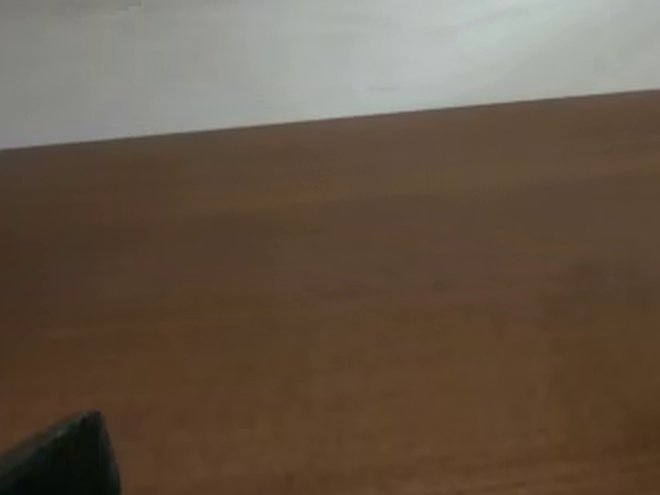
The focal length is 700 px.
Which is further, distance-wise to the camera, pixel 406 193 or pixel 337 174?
pixel 337 174

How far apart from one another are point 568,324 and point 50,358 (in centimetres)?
28.0

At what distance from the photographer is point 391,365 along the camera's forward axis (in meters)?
0.355

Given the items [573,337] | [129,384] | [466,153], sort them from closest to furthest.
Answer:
[573,337] < [129,384] < [466,153]

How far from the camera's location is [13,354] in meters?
0.422

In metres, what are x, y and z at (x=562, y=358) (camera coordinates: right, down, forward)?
(0.114, 0.055, 0.333)

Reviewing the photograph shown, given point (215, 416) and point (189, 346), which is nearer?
point (215, 416)

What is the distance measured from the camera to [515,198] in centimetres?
46.6

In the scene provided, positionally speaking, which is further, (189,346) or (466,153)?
(466,153)

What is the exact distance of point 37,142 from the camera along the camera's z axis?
0.685 metres

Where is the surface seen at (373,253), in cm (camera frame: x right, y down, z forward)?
(2.9, 0.4, 43.9)

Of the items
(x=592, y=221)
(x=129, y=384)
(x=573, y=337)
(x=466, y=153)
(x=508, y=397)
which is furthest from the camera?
(x=466, y=153)

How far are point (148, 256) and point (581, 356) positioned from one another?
288 mm

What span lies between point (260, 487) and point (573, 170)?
31.0 centimetres

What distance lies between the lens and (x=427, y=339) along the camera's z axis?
365mm

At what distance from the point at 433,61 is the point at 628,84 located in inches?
6.95

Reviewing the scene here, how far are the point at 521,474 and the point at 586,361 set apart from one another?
0.073 m

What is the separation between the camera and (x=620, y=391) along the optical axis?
309 millimetres

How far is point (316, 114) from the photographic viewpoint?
2.086ft

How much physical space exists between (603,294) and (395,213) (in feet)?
0.526

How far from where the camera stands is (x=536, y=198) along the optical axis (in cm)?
46.1

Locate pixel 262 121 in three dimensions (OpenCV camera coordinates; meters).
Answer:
(-0.058, -0.115, 0.645)

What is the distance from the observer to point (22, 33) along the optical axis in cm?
62.7
